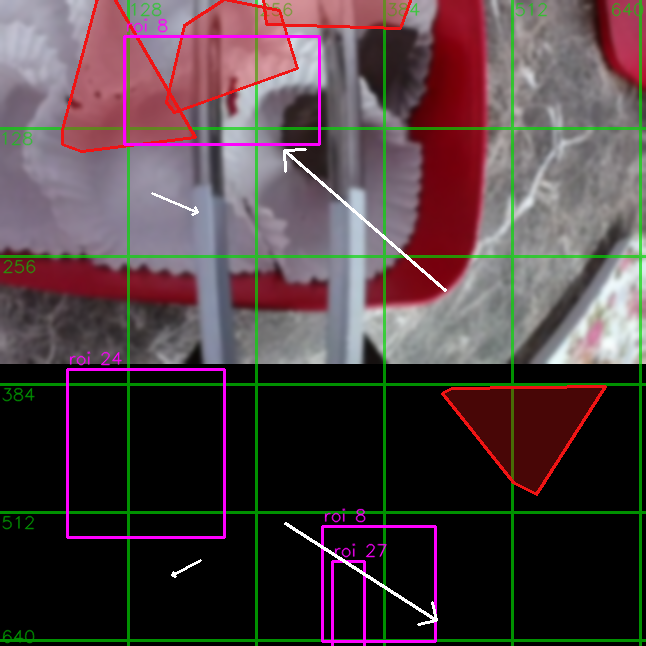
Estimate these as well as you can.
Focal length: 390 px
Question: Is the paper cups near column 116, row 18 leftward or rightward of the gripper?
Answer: Left.

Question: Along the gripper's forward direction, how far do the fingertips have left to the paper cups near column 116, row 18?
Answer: 5.7 cm.

